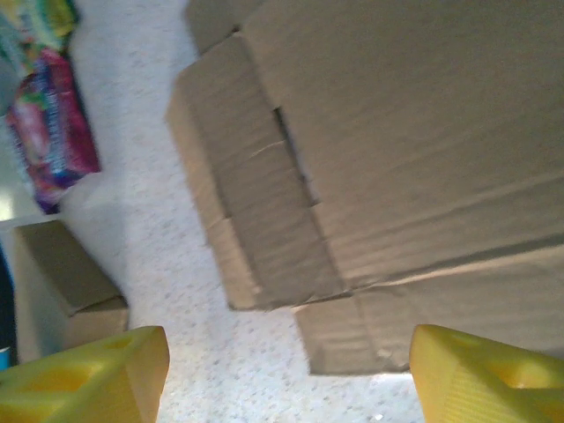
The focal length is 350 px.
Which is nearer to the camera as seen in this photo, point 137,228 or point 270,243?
point 270,243

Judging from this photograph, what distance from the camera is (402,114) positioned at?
0.155m

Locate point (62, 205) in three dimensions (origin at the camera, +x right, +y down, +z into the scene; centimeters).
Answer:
(-27.8, -1.2, 43.0)

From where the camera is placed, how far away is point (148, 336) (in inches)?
3.29

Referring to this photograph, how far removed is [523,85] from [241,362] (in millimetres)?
243

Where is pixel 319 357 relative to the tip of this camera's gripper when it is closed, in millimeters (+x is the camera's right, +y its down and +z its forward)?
(21, 53, 119)

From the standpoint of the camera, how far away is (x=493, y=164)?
0.449ft

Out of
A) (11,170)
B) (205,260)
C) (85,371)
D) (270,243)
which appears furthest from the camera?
(11,170)

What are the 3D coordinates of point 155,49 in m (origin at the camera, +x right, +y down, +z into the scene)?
(-0.096, -0.124, 0.258)

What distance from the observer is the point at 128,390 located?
0.073m

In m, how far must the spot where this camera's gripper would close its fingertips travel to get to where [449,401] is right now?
0.040

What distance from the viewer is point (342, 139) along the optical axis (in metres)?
0.176

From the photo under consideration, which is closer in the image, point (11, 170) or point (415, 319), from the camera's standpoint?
point (415, 319)

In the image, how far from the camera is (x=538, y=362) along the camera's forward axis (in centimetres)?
6.8

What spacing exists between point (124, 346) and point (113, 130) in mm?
290

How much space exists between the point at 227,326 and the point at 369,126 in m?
0.182

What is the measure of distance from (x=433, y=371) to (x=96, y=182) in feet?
1.212

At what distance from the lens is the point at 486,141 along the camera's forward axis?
0.449ft

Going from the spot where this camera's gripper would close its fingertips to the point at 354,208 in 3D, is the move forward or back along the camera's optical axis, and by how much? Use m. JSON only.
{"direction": "forward", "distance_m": 0.086}

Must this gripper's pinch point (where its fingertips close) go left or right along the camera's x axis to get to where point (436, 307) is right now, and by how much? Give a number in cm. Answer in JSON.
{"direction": "right", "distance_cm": 7.1}

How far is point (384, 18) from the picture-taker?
15.2 centimetres

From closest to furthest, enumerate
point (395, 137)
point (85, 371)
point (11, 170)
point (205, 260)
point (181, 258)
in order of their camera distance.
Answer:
1. point (85, 371)
2. point (395, 137)
3. point (205, 260)
4. point (181, 258)
5. point (11, 170)

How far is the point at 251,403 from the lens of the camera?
26.3cm

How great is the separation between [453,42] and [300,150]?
0.288ft

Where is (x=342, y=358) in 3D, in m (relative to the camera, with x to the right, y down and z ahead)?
(0.035, 0.084, 0.201)

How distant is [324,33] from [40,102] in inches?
11.95

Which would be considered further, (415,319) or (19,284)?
(19,284)
